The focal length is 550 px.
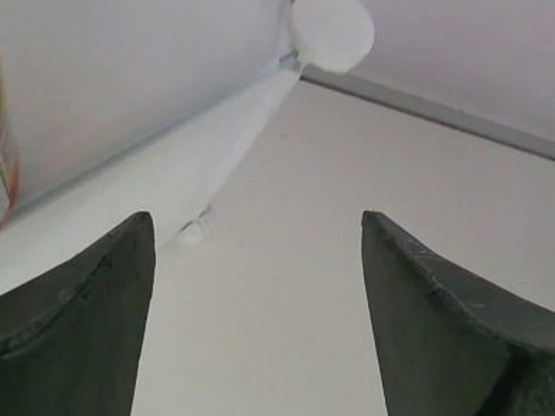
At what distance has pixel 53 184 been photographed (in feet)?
0.560

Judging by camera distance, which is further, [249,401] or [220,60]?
[249,401]

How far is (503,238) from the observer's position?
620 millimetres

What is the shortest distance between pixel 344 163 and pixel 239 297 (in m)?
0.182

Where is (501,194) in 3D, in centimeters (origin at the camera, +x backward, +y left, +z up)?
(-63.8, -25.7, 1.6)

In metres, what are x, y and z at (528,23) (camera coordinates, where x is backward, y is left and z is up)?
(-0.502, -0.234, 0.172)

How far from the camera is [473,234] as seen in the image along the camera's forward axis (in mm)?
607

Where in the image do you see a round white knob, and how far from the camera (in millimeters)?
(330, 27), 213 millimeters

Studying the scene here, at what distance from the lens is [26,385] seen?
72 millimetres

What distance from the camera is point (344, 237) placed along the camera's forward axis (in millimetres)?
553

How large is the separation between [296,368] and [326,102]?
0.903 feet

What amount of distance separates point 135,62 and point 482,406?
0.526 feet

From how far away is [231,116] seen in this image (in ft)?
0.746

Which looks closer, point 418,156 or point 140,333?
point 140,333

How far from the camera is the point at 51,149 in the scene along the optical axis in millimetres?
173

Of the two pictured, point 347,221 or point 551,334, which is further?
point 347,221

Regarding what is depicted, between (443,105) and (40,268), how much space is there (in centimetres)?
52.9

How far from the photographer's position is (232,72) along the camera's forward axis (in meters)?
0.200
